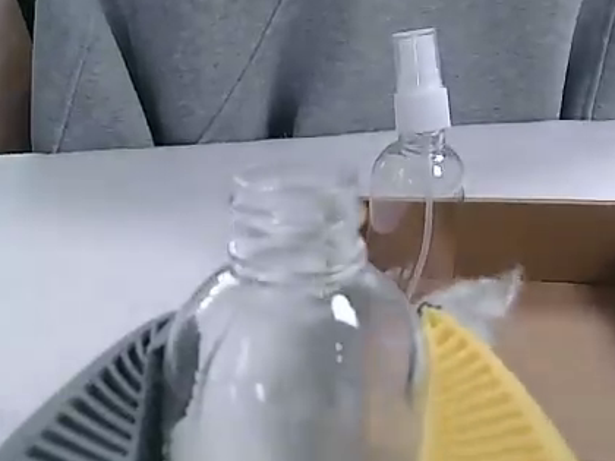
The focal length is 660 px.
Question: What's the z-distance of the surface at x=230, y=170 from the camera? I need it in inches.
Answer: 18.1

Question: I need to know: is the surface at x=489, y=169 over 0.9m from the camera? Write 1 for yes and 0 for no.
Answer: 0

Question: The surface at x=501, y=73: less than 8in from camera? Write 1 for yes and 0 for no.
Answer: 0

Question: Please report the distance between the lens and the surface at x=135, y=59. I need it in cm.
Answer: 49.2

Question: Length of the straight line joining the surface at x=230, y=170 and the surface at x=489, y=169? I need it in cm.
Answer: 18.2

